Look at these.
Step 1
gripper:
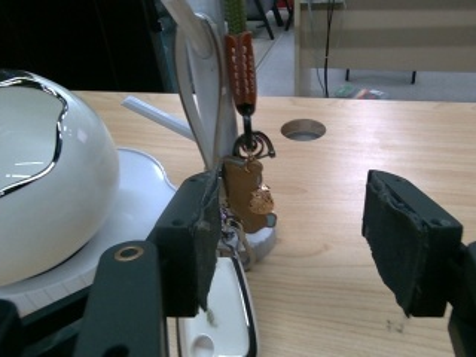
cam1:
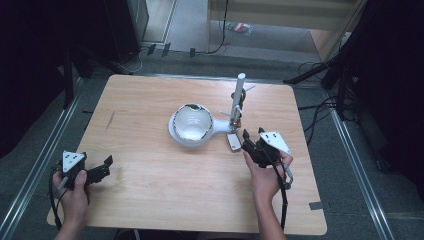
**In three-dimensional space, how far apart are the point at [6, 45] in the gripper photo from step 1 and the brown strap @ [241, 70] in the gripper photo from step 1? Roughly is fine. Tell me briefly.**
roughly 56 inches

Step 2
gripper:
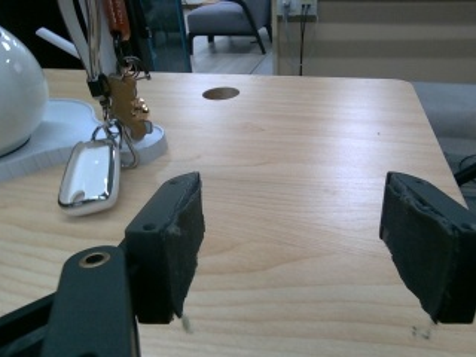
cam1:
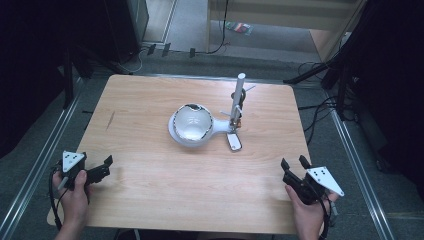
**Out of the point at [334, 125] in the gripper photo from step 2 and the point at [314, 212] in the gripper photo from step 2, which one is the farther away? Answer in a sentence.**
The point at [334, 125] in the gripper photo from step 2 is more distant.

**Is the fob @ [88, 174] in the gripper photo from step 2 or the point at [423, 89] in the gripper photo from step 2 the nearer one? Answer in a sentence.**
The fob @ [88, 174] in the gripper photo from step 2 is nearer the lens.

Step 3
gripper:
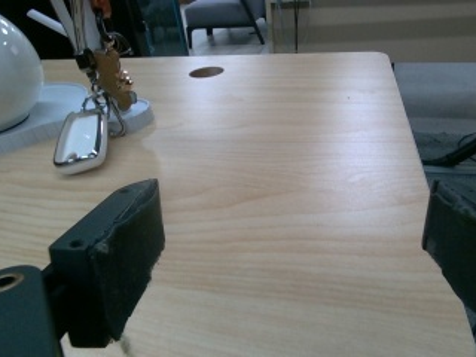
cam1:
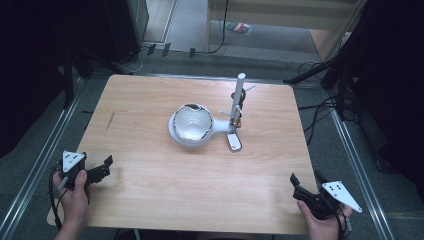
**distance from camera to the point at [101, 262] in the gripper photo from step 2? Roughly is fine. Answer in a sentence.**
The camera is 3 inches from the point at [101, 262] in the gripper photo from step 2.

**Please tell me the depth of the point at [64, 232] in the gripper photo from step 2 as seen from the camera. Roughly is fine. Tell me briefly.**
9 inches.

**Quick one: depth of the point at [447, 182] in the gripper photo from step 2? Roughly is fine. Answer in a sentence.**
The camera is 9 inches from the point at [447, 182] in the gripper photo from step 2.

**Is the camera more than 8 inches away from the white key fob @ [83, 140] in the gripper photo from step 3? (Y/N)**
Y

